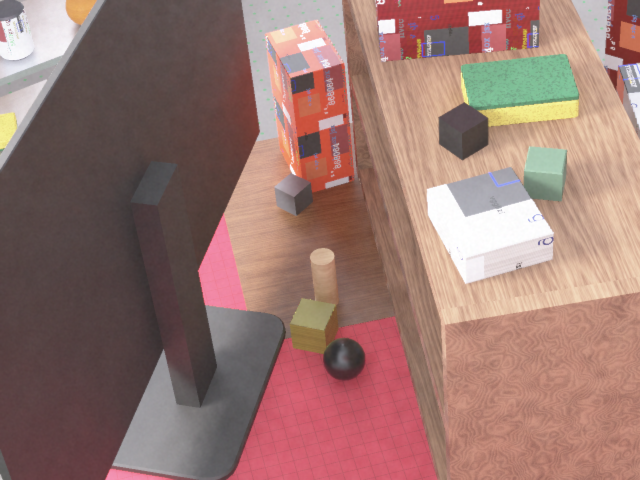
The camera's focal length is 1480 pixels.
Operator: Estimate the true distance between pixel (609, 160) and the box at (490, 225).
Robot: 0.5ft
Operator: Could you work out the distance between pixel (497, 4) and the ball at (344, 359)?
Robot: 1.2ft
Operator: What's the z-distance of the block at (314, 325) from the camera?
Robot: 4.9ft
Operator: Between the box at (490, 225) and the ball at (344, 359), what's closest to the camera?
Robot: the box
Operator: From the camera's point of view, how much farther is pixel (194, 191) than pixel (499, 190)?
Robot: 0.8ft
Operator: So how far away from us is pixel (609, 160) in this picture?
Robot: 4.1ft
